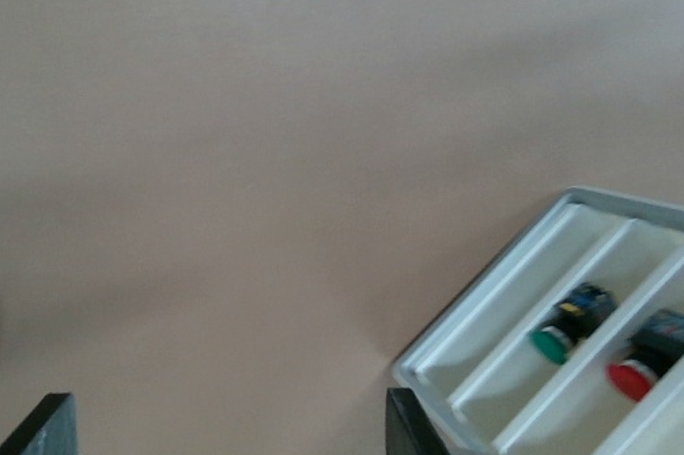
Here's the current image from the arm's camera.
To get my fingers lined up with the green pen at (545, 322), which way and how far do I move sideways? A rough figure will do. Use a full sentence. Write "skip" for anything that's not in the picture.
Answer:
skip
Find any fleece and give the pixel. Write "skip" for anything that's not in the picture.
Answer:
skip
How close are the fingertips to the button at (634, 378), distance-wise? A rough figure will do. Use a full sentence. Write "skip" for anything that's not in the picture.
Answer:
Measured at the fingertips, my distance to the button at (634, 378) is 392 millimetres.
